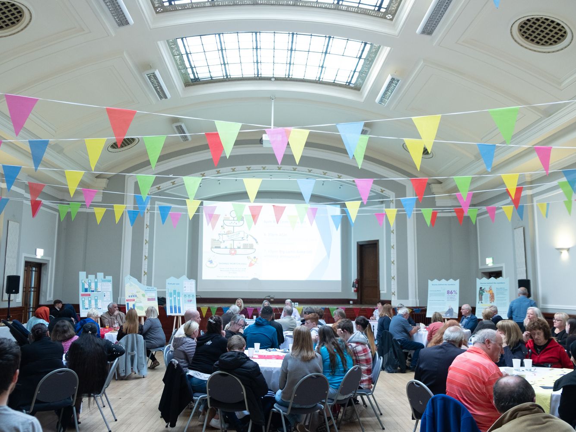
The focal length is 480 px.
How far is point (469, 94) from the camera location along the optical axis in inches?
326

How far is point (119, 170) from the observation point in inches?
502

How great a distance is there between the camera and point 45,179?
11216 mm

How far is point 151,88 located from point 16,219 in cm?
419

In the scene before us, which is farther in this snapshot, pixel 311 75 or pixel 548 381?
pixel 311 75

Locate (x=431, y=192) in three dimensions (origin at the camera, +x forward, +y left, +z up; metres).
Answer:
(12.87, -3.86, 0.62)

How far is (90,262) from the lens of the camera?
12.5 metres

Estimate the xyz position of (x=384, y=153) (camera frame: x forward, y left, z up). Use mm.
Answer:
(12838, -2577, 1669)

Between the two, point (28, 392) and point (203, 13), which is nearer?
point (28, 392)

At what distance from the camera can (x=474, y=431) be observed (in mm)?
2476

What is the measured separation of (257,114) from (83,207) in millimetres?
5413

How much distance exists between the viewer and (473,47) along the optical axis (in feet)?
23.6

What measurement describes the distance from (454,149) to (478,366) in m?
8.28

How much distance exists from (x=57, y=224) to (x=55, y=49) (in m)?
6.37

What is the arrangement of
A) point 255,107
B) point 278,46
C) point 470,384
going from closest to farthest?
point 470,384
point 278,46
point 255,107

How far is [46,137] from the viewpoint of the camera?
9.30 meters

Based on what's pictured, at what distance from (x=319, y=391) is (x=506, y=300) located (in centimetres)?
713

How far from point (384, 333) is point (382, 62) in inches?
186

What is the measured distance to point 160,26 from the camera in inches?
287

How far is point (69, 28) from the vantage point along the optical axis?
22.6 ft

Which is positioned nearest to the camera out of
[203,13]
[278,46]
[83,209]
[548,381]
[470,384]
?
[470,384]

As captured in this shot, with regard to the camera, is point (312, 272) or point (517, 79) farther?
point (312, 272)

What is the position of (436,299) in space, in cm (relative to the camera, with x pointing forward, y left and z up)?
(1132, -351, -197)
